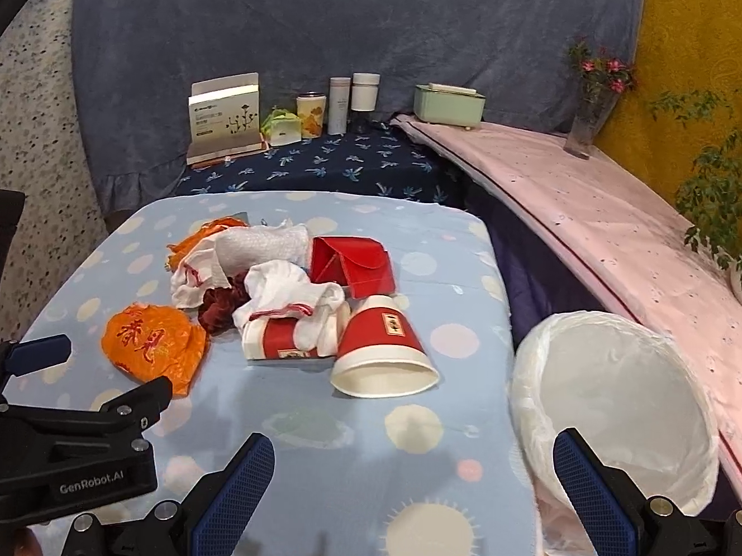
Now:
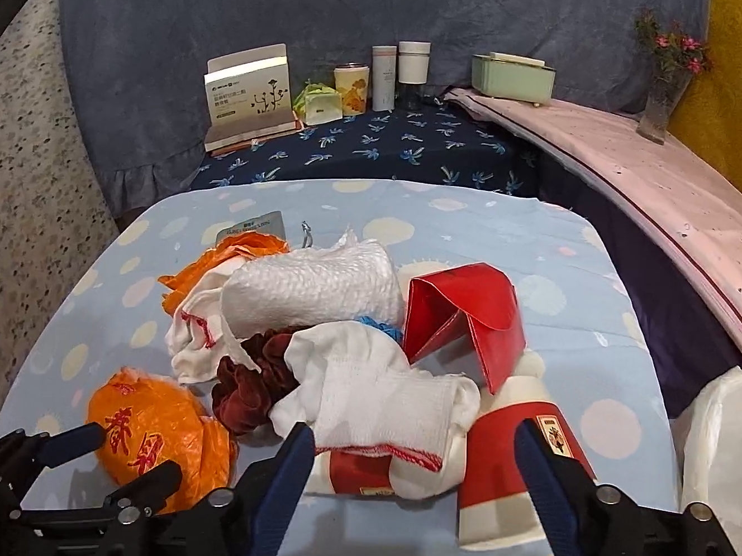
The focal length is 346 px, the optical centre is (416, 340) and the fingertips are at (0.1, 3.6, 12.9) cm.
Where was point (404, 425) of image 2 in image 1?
[298, 300]
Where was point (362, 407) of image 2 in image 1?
[281, 296]
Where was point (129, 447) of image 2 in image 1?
[138, 339]
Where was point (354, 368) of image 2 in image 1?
[280, 280]
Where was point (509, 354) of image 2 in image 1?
[373, 284]
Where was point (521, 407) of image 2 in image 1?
[374, 309]
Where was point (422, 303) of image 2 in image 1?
[320, 251]
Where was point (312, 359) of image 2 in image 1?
[259, 282]
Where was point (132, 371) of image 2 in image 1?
[141, 304]
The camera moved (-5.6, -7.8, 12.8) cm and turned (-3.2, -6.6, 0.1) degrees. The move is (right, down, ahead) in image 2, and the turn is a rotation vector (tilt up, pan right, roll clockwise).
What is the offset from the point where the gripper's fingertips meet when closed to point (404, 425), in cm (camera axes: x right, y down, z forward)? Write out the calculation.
Same point in image 1: (298, 300)
Lens distortion: small
Corrected for the turn = (298, 300) rotated by (3.2, 6.6, -0.1) degrees = (340, 282)
Shift in y = 282 − 425 = -143 px
Pixels from centre = 282 − 340 = -58 px
Depth = (focal length × move down − pixels from centre × move ahead) / shift = (346 × (-7.8) − (-58) × 12.8) / (-143) = (-2698.8 − (-742.4)) / (-143) = -1956.4 / (-143) = 13.7 cm
Right of the camera = (x − centre x) × depth / focal length = (404 − 416) × 13.7 / 346 = -0.5 cm
Down from the camera = (y − centre y) × depth / focal length = (425 − 340) × 13.7 / 346 = 3.4 cm
Offset = (right, down, depth) − fingertips = (-0.5, 3.4, 13.7) − (0.1, 3.6, 12.9) = (-0.6, -0.2, 0.8) cm
If I closed now, would that point be between the fingertips? maybe
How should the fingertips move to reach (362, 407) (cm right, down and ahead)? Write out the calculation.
Same point in image 1: (281, 296)
Lens distortion: small
Corrected for the turn = (281, 296) rotated by (3.2, 6.6, -0.1) degrees = (324, 278)
Shift in y = 278 − 407 = -129 px
Pixels from centre = 278 − 340 = -62 px
Depth = (focal length × move down − pixels from centre × move ahead) / shift = (346 × (-7.8) − (-62) × 12.8) / (-129) = (-2698.8 − (-793.6)) / (-129) = -1905.2 / (-129) = 14.8 cm
Right of the camera = (x − centre x) × depth / focal length = (362 − 416) × 14.8 / 346 = -2.3 cm
Down from the camera = (y − centre y) × depth / focal length = (407 − 340) × 14.8 / 346 = 2.9 cm
Offset = (right, down, depth) − fingertips = (-2.3, 2.9, 14.8) − (0.1, 3.6, 12.9) = (-2.4, -0.7, 1.9) cm
If I closed now, would that point be between the fingertips? no
